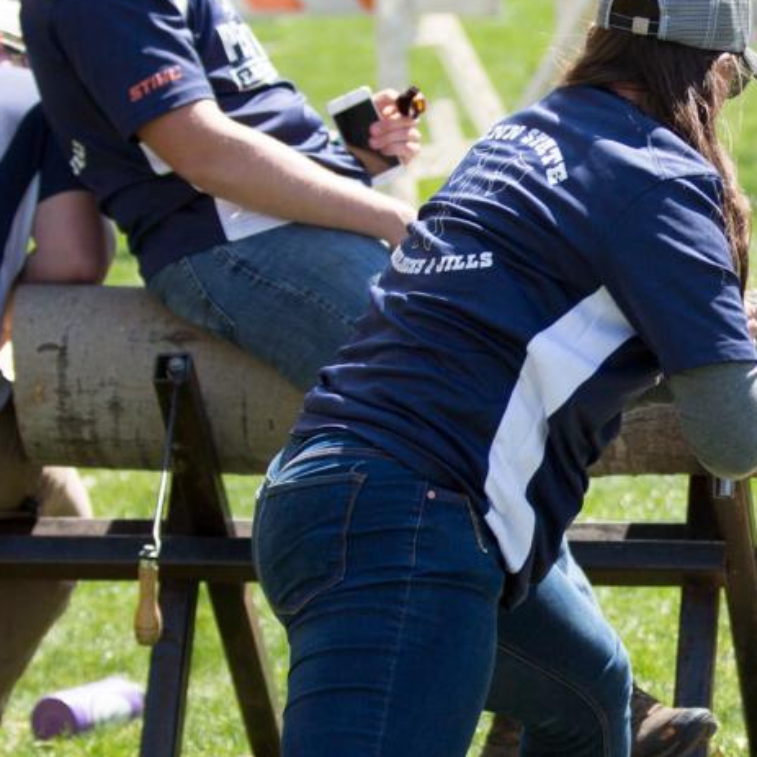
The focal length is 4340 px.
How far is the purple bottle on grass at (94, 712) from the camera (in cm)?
1064.1
